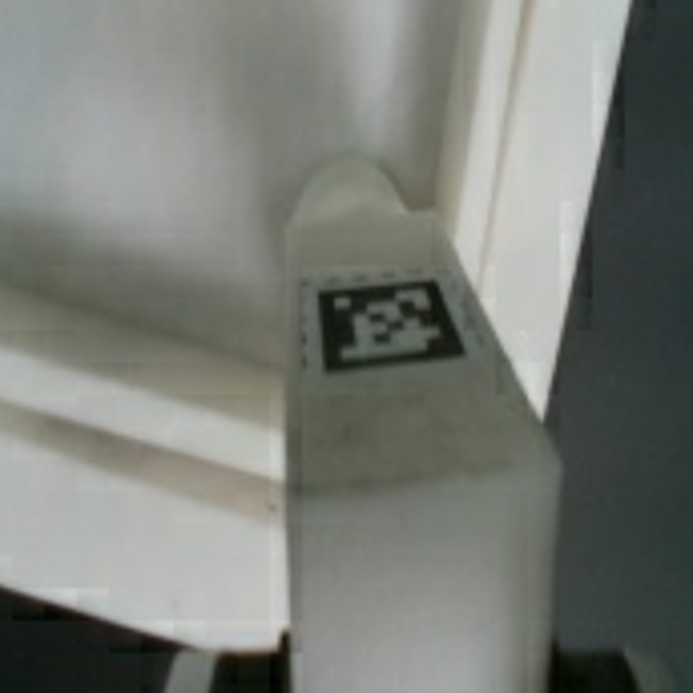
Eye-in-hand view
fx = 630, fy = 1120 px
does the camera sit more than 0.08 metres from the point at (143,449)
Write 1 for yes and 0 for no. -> 1
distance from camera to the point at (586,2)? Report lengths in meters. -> 0.137
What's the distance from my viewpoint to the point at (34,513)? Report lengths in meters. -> 0.143
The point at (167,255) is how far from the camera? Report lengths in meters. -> 0.164
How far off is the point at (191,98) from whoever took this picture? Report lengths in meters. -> 0.159
